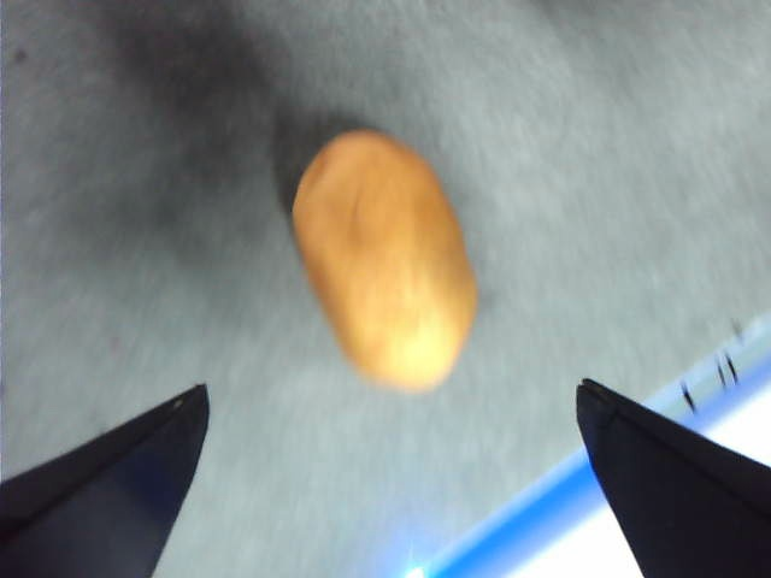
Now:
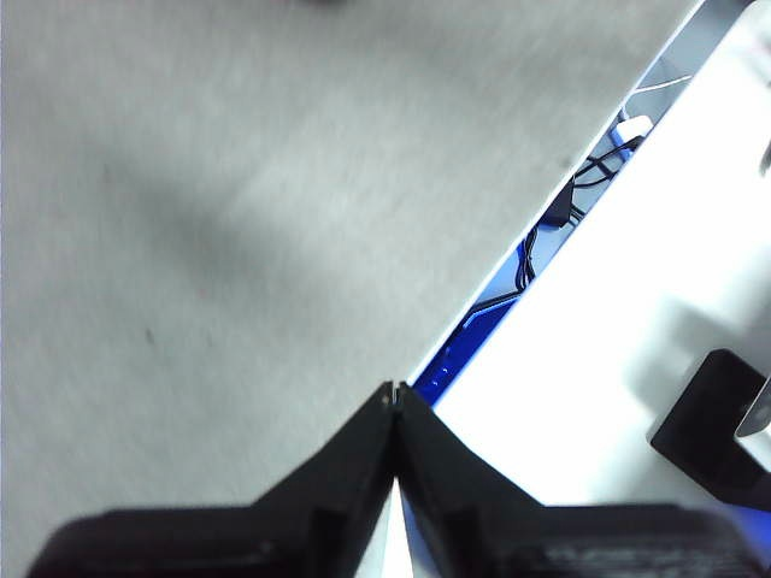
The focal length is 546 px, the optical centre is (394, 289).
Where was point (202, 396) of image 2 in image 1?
hidden
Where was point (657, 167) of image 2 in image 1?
out of view
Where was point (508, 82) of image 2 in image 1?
[716, 168]
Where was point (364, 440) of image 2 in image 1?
on the gripper
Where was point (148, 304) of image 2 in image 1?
[16, 323]
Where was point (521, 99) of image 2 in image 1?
[721, 203]
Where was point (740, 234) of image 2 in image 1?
out of view
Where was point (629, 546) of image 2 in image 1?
on the gripper
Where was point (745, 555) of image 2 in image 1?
on the gripper
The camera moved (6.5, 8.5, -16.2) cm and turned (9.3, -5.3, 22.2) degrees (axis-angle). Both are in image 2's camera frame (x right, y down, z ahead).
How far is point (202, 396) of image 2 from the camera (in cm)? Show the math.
In image 1: hidden, so can't triangulate
Depth by eye ≈ 35.7 cm
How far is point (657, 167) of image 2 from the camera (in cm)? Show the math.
In image 1: out of view, so can't triangulate
Depth by eye ≈ 41.3 cm
